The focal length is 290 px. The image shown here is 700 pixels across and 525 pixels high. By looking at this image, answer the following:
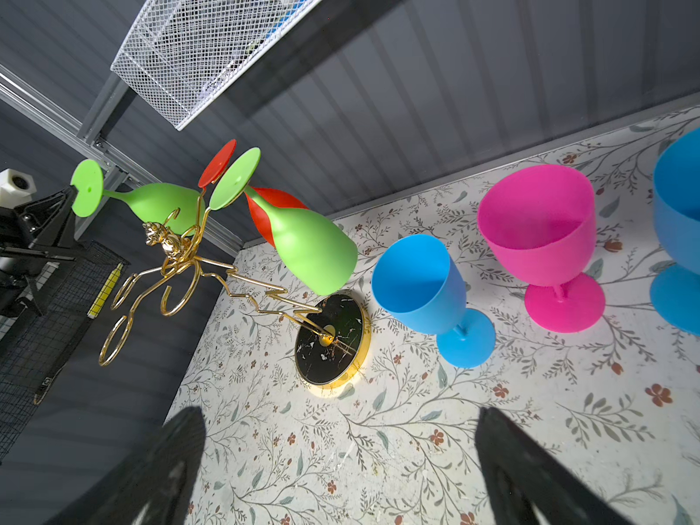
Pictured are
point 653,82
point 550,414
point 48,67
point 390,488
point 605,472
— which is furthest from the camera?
point 48,67

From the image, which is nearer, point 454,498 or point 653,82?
point 454,498

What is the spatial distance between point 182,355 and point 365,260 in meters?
0.628

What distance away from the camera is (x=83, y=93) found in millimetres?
605

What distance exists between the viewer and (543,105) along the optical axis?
44.4cm

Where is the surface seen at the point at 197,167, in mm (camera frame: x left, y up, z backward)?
(387, 226, -727)

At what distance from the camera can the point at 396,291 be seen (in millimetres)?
330

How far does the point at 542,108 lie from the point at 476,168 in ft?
0.392

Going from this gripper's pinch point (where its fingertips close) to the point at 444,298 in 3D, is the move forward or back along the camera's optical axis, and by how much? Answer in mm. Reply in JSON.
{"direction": "forward", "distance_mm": 171}

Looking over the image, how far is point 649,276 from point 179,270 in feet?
1.658

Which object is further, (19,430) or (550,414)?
(19,430)

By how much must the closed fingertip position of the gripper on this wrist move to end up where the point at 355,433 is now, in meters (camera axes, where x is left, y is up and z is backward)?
(-0.010, -0.177, -0.325)

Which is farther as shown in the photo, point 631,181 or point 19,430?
point 19,430

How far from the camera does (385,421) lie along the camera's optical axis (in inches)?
15.93

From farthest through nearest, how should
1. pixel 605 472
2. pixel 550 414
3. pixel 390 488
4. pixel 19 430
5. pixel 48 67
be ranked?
pixel 48 67 > pixel 19 430 > pixel 390 488 > pixel 550 414 > pixel 605 472

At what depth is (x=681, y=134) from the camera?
14.19 inches

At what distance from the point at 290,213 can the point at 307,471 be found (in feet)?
1.165

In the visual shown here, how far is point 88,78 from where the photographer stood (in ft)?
1.874

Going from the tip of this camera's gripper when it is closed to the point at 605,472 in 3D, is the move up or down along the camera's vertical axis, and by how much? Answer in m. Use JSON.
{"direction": "down", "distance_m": 0.123}

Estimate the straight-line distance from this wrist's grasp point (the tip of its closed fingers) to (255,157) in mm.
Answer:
257

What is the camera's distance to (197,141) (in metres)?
0.653

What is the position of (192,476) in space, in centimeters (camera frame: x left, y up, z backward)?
(4.7, -6.0, -8.8)

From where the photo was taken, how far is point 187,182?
79.2 centimetres

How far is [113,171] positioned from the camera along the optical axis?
73.4 centimetres

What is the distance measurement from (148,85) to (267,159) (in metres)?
0.276

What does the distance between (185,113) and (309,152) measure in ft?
0.810

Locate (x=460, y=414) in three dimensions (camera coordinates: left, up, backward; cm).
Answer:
(-12.9, -16.8, -35.6)
